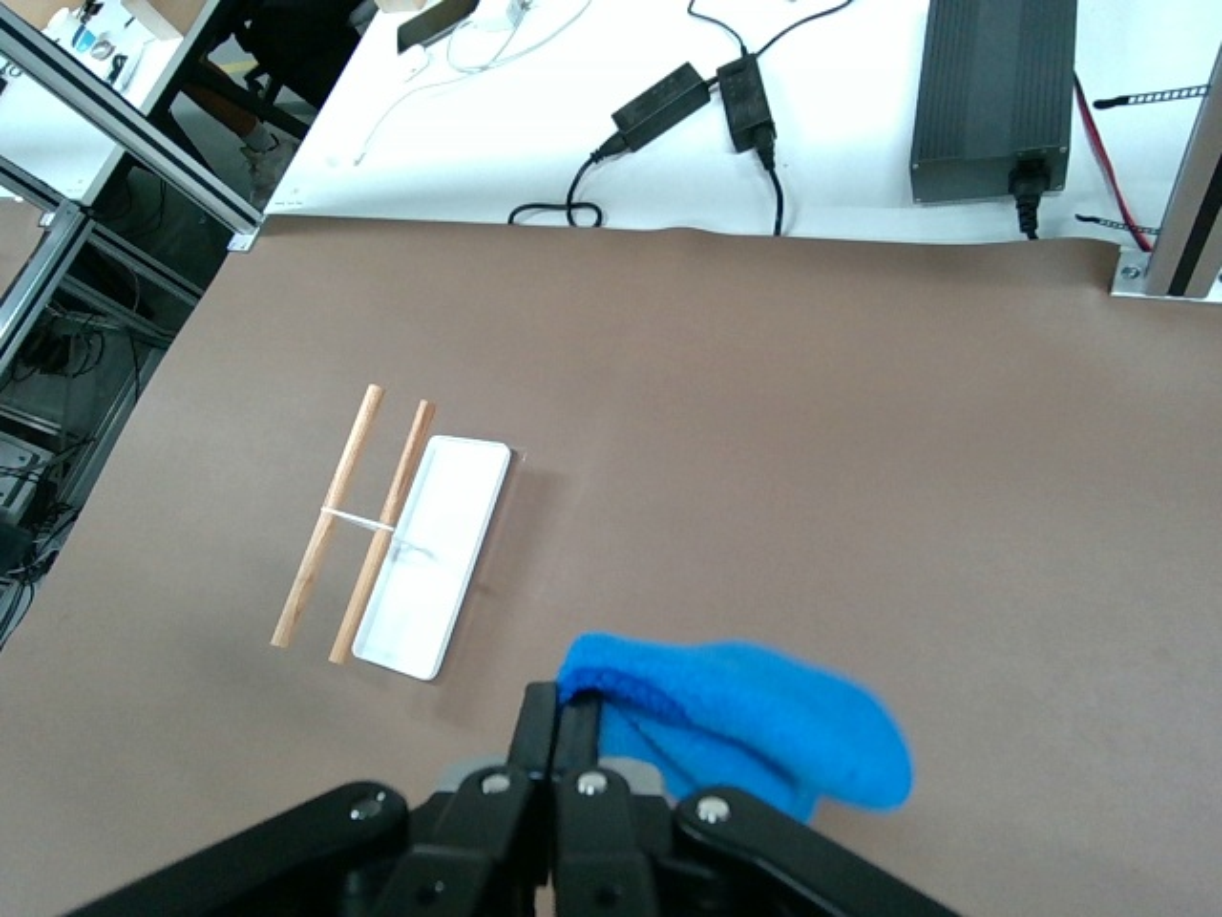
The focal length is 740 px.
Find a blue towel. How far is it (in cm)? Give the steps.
Location: (739, 715)
Edge pixels: (559, 692), (907, 755)
Apparent size = √((907 − 559)² + (755 − 692)²) = 354 px
Physical size ≈ 7.3 cm
Depth = focal length × physical size ÷ apparent size = 740 × 7.3 ÷ 354 = 15.3 cm
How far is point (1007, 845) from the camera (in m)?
0.471
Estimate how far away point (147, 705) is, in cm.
85.4
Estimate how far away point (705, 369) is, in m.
0.713
